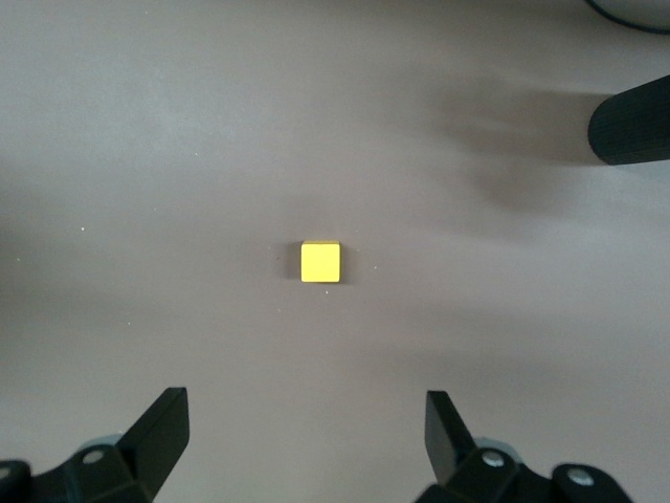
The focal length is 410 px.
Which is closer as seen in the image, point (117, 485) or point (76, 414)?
point (117, 485)

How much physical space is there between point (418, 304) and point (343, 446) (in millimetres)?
248

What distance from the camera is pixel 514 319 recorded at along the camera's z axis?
1.946ft

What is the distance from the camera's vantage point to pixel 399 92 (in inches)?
21.47

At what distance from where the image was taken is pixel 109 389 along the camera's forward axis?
595mm

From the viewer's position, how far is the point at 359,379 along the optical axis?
601 mm

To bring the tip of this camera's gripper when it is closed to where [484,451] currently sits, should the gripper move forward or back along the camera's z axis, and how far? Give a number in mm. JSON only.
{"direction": "back", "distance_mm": 54}

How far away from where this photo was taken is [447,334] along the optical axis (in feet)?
1.950

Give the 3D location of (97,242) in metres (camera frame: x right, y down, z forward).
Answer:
(-0.337, -0.015, 0.565)

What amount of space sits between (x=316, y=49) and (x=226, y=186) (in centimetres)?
21.8

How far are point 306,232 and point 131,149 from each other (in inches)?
10.35

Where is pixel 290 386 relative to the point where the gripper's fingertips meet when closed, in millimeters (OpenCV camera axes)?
(-59, 138, 437)

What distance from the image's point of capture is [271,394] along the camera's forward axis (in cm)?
60.2

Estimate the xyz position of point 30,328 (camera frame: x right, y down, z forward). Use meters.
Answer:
(-0.444, 0.109, 0.580)

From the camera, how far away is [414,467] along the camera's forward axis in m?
0.623

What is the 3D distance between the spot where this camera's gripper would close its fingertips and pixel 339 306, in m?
0.422

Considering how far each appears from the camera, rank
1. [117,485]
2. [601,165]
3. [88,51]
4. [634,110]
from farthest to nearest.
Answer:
[601,165] → [88,51] → [634,110] → [117,485]

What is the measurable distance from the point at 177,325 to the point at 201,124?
0.936 ft

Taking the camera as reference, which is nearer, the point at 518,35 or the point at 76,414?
the point at 518,35

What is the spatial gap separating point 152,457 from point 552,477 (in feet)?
0.366

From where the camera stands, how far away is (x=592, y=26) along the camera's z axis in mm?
539

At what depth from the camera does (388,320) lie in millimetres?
590

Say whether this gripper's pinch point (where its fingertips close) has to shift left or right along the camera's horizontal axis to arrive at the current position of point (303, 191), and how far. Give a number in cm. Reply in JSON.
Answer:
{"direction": "left", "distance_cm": 3.7}

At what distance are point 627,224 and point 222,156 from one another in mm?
582

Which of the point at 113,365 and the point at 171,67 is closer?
the point at 171,67

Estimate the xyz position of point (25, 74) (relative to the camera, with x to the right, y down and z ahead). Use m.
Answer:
(-0.413, -0.236, 0.532)

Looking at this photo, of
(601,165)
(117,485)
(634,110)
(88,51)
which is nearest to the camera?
(117,485)
